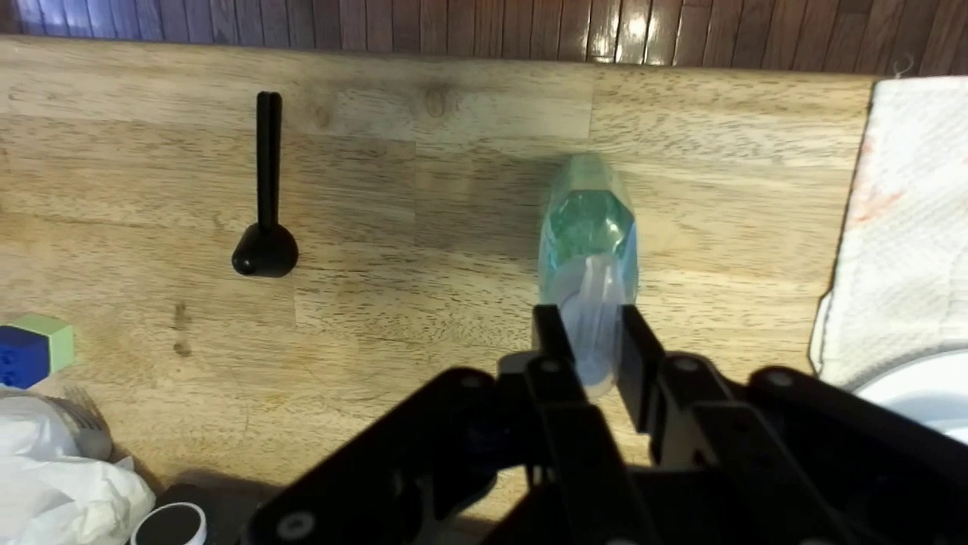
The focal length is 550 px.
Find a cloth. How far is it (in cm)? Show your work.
Pixel: (908, 226)
Edges: (888, 80), (888, 362)
Size in the image = 362 - 80 = 282 px
Physical size ≈ 15.9 cm
Depth = focal length × physical size / size in the image = 550 × 15.9 / 282 = 31.0 cm
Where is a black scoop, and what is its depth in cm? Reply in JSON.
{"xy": [266, 249], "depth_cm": 33.4}
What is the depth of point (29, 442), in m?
0.39
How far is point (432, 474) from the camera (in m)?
0.11
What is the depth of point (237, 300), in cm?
37.2
